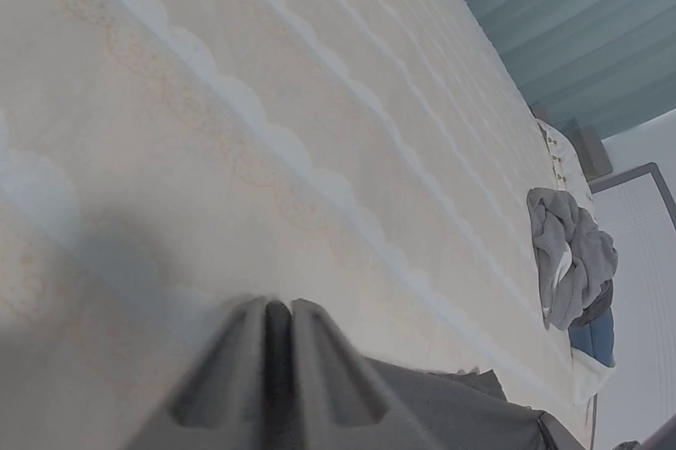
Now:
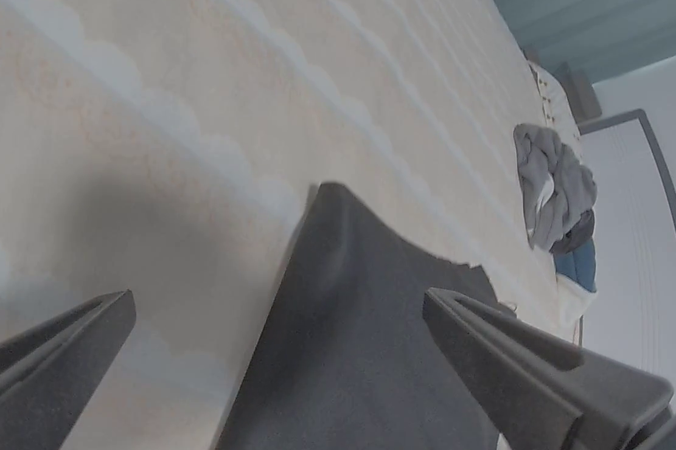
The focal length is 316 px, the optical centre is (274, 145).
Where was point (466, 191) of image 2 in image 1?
[476, 278]
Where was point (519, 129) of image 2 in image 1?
[532, 194]
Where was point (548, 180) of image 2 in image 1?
[566, 250]
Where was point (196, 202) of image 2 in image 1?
[59, 322]
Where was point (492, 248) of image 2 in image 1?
[505, 342]
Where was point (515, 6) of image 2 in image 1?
[522, 63]
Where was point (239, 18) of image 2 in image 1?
[173, 60]
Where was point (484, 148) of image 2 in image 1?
[497, 220]
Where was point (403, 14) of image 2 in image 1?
[404, 67]
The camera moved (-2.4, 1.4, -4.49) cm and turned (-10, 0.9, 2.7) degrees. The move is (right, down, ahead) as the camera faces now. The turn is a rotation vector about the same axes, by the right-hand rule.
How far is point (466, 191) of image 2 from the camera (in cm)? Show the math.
Same point in image 1: (476, 278)
Lens distortion: too large to triangulate
Depth ~ 27.0 cm
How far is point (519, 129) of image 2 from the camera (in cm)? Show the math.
Same point in image 1: (532, 194)
Lens distortion: too large to triangulate
Depth ~ 47.9 cm
